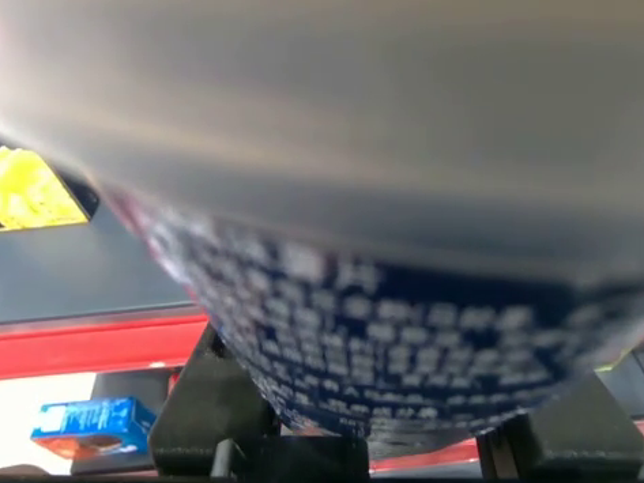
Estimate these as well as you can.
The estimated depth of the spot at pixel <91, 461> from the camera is 0.628 m.
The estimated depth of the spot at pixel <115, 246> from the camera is 0.371 m.
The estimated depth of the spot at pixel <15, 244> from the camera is 0.378 m.
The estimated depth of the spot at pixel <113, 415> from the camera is 0.595 m.
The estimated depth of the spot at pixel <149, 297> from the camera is 0.343 m.
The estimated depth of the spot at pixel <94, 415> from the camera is 0.595 m.
